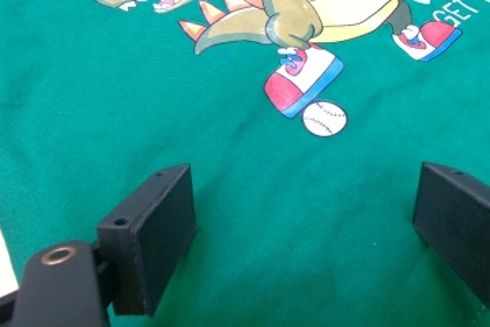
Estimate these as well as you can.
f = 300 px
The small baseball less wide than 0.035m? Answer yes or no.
Yes
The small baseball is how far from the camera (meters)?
0.126
